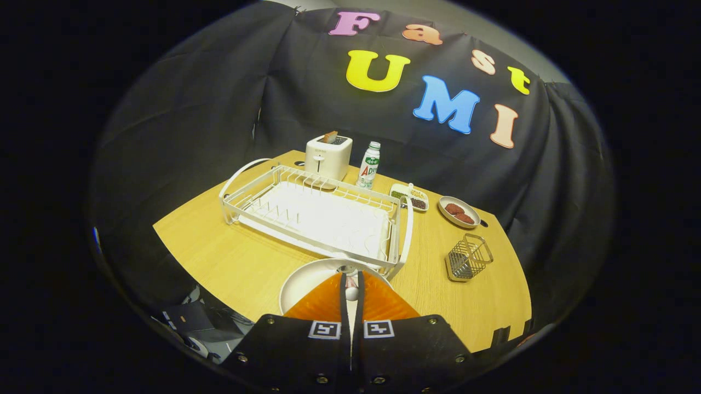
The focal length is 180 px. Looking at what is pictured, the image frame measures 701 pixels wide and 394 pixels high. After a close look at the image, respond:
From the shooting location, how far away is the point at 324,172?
0.530 m

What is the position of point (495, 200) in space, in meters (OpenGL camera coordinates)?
(0.841, 0.027, -0.838)

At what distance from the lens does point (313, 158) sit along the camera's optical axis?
0.503 meters

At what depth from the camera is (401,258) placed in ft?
0.853

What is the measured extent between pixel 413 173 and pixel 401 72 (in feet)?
2.131

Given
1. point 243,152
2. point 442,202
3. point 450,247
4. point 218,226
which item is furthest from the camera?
point 243,152

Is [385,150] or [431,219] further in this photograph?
[385,150]

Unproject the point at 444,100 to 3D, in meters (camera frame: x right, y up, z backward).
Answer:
(0.462, 0.615, -0.688)

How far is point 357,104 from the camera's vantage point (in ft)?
2.569

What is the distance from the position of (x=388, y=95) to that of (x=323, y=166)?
603 millimetres

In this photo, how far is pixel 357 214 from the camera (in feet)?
1.581

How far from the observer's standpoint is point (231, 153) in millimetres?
763

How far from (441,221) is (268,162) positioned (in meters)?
0.759

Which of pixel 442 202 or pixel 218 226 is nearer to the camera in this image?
pixel 218 226

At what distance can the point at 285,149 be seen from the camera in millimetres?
947

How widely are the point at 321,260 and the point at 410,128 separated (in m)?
0.822

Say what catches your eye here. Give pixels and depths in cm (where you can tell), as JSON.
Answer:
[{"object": "wire basket", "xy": [469, 257]}, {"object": "small divided dish", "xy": [420, 205], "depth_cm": 60.4}, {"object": "rack", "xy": [317, 216], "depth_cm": 44.4}, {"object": "table", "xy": [230, 262], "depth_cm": 27.3}, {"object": "bottle", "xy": [369, 165], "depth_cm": 55.7}, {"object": "spoon", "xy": [351, 284]}]

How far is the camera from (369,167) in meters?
0.559
